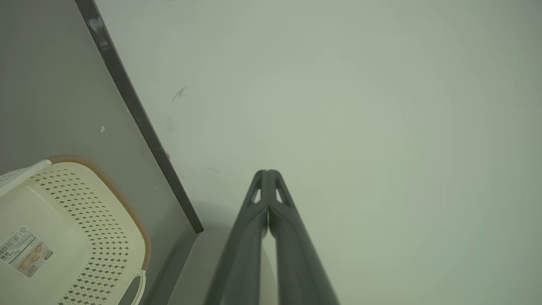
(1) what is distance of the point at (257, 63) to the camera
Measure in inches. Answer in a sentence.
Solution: From where the picture was taken, the point at (257, 63) is about 19.3 inches away.
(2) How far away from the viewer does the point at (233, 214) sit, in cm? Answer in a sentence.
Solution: The distance from the camera to the point at (233, 214) is 82.8 centimeters.
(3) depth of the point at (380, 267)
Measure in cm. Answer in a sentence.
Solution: In camera coordinates, the point at (380, 267) has a depth of 85.9 centimeters.
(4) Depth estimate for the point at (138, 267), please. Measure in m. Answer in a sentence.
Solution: Measured from the camera, the point at (138, 267) is 0.429 meters away.
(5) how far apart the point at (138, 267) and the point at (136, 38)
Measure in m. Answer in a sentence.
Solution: The point at (136, 38) lies at a distance from the point at (138, 267) of about 0.542 meters.
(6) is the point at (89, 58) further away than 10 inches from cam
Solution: Yes.
